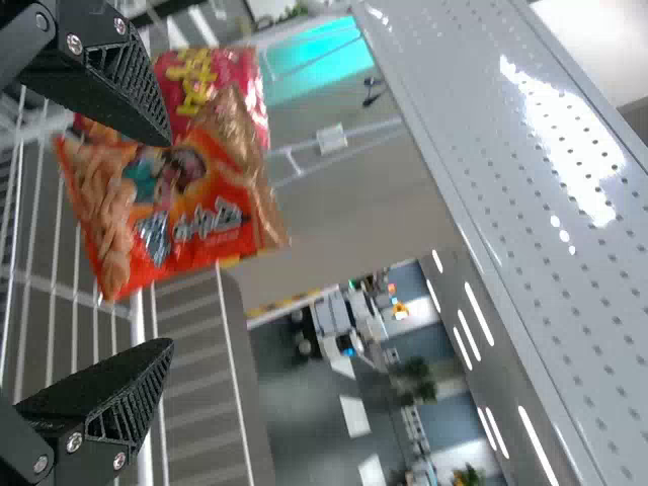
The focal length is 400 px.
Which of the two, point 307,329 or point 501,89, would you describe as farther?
point 307,329

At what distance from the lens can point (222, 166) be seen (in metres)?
0.381

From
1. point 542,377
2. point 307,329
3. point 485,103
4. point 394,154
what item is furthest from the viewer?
point 307,329

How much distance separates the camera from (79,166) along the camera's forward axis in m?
0.378

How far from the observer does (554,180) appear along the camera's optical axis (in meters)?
0.378

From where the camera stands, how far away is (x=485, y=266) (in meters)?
0.357

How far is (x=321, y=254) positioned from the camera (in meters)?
1.837

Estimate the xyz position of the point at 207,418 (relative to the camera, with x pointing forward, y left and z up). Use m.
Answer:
(0.363, 0.111, -0.164)

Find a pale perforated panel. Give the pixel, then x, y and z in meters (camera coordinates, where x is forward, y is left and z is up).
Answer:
(506, 203), at (0.379, -0.170, 0.036)

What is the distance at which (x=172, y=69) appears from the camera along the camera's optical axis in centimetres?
44.0

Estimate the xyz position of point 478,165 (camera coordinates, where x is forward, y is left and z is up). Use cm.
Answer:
(40.1, -15.1, 7.6)

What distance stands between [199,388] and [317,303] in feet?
13.184

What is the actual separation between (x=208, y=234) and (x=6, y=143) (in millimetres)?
428

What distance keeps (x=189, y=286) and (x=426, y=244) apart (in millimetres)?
1765

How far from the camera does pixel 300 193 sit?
1.634 m

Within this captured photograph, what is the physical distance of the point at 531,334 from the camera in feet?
1.072

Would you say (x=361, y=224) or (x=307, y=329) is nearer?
(x=361, y=224)

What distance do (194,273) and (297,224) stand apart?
116.5cm
